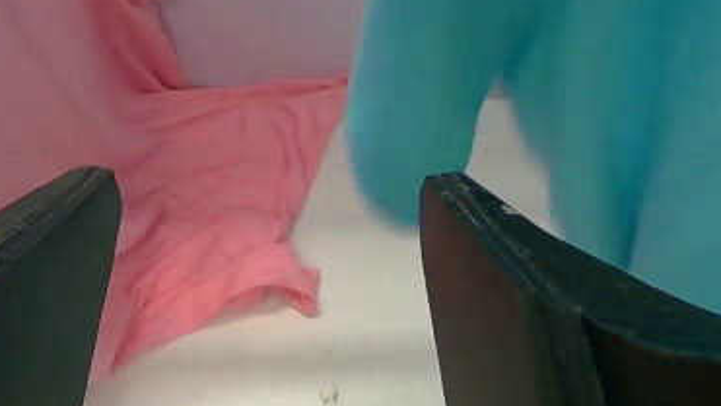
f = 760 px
Fingertips to the limp pink garment located at column 10, row 105: how far?
Answer: Around 0.36m
